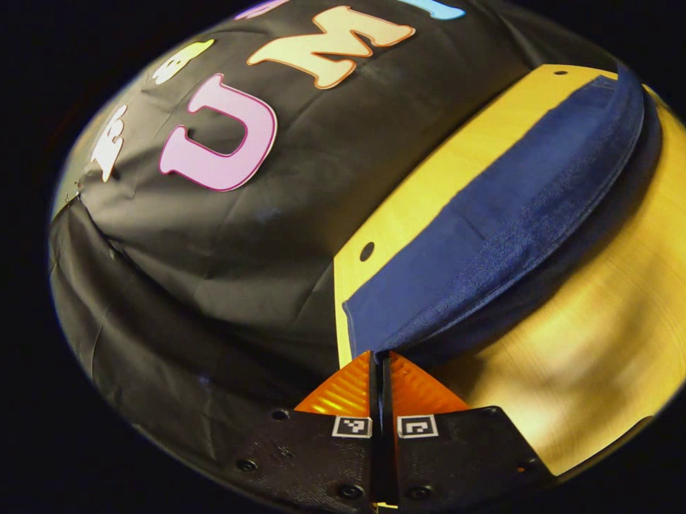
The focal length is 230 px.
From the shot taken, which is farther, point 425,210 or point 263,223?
point 263,223

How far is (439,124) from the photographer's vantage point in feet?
1.512

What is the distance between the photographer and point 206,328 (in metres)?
0.636

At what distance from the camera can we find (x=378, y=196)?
0.605 meters

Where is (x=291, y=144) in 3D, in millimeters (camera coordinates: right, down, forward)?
(-132, -298, 473)

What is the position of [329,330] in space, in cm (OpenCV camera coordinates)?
(-6.5, 34.9, 92.3)

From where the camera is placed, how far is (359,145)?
0.492 metres

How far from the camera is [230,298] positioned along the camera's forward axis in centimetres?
74.1

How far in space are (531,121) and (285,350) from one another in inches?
41.87

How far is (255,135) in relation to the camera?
44.2 centimetres

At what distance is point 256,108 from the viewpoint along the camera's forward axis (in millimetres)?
396

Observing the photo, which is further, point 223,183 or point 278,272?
point 278,272

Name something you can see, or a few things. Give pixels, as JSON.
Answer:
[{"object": "dark blue jeans", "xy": [499, 214]}, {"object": "yellow wooden table", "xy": [607, 314]}]

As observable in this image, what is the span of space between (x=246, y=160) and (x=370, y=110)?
12.74 inches

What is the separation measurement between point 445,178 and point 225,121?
542 millimetres

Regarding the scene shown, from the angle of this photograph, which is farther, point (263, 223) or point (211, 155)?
point (263, 223)

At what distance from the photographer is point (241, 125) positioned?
41.8 centimetres

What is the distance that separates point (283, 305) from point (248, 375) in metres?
0.324
